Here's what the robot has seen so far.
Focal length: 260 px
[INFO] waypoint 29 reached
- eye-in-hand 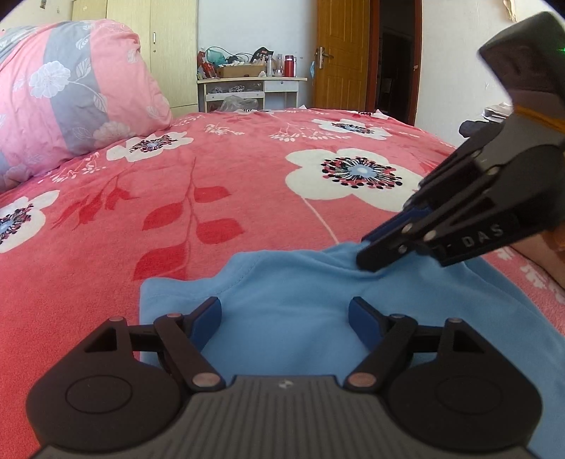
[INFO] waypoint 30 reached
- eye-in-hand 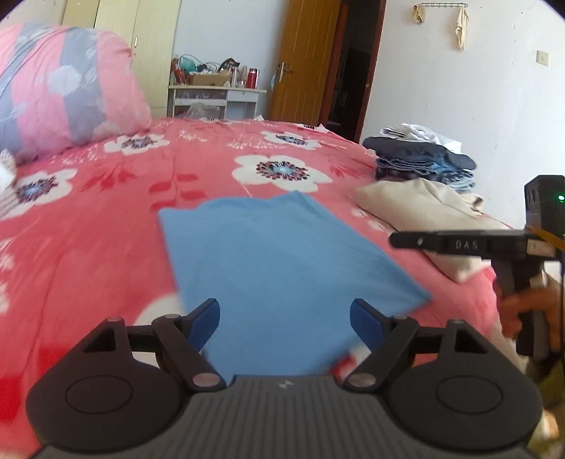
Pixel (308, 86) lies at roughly 89.8 in from the camera.
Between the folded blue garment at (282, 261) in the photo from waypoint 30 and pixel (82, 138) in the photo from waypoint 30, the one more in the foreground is the folded blue garment at (282, 261) in the photo from waypoint 30.
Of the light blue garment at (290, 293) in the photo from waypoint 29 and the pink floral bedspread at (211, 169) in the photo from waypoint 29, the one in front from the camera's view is the light blue garment.
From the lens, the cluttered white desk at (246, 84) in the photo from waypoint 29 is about 69.6 in away.
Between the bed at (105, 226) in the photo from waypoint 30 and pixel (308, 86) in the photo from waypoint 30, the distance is 99.4 in.
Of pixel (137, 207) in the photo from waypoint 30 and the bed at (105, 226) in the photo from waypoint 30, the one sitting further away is pixel (137, 207) in the photo from waypoint 30.
